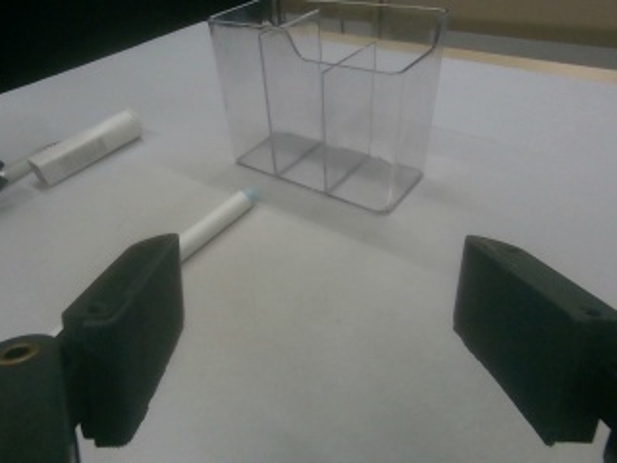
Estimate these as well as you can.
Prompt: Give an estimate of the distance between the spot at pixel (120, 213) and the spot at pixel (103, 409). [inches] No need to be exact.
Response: 9 in

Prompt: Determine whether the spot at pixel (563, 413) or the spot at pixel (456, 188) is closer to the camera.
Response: The spot at pixel (563, 413)

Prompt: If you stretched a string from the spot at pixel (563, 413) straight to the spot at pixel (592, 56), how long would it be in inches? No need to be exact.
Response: 73 in

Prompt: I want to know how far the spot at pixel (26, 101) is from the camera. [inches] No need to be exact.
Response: 17 in

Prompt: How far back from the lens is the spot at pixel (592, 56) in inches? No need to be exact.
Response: 60 in

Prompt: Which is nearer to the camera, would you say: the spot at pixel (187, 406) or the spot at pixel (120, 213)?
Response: The spot at pixel (187, 406)

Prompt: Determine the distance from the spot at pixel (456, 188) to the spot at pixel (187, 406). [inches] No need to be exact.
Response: 8 in

